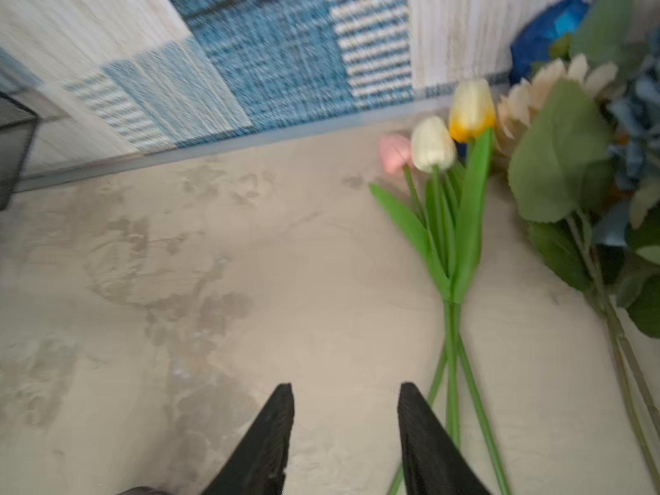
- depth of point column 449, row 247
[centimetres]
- Estimated at 19.8 centimetres.
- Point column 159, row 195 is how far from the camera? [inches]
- Maybe 14.8 inches.
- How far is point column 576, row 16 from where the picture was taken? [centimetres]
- Close to 20.8 centimetres.
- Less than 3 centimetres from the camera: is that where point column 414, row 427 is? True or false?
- false
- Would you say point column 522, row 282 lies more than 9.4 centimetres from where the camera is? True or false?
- true
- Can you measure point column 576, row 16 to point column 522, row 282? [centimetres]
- They're about 20.2 centimetres apart.
